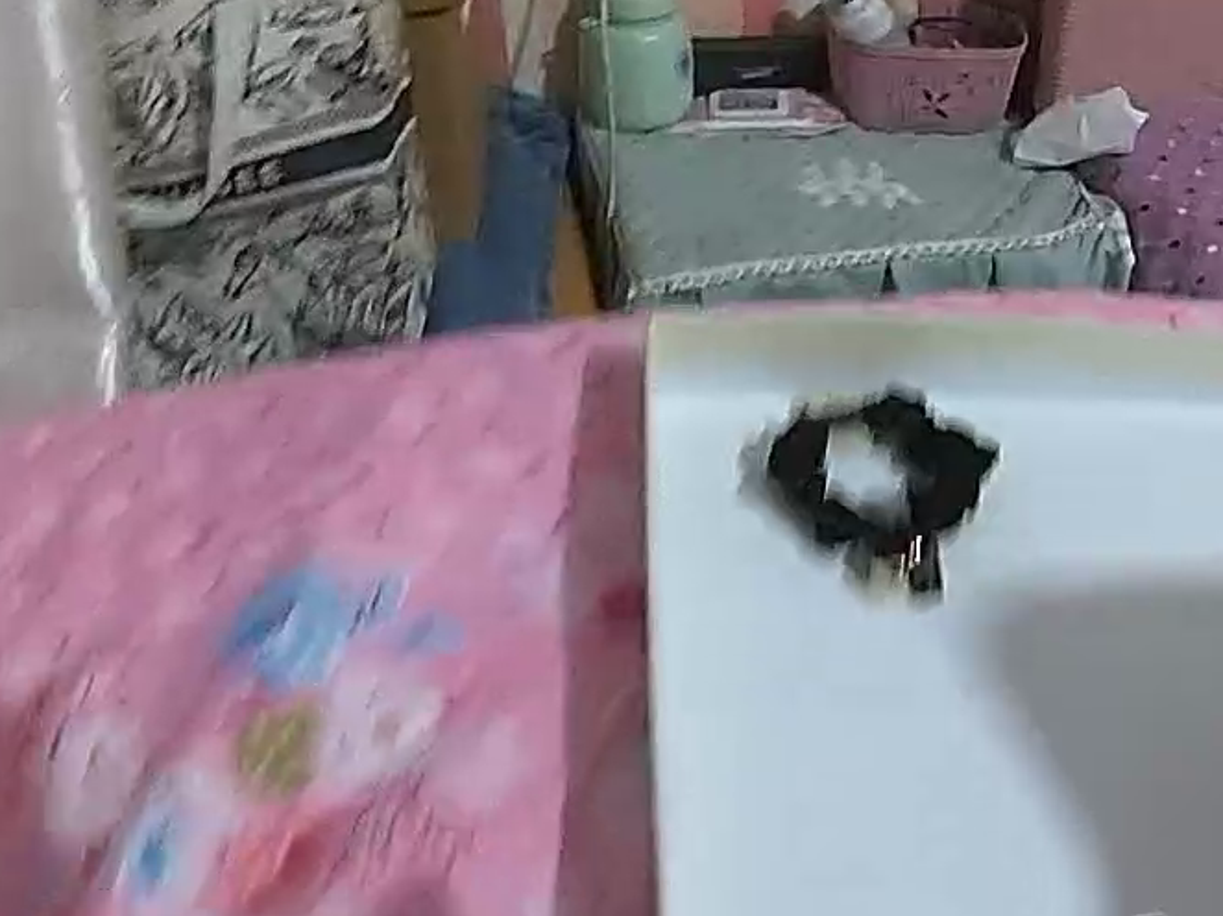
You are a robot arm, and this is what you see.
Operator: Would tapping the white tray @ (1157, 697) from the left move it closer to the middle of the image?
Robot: no
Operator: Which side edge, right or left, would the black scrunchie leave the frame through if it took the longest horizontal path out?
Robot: left
